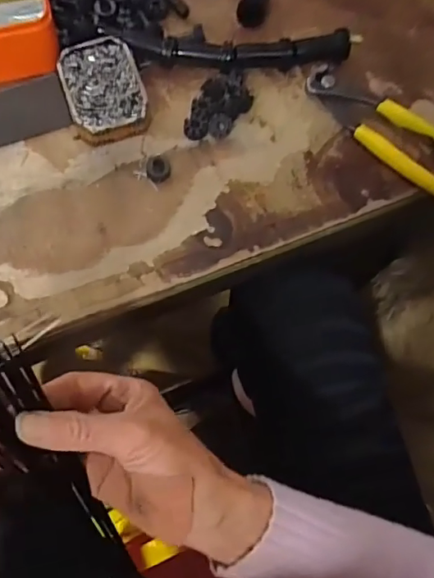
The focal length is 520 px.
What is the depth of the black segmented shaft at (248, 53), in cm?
43.0
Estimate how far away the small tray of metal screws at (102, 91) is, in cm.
42.2
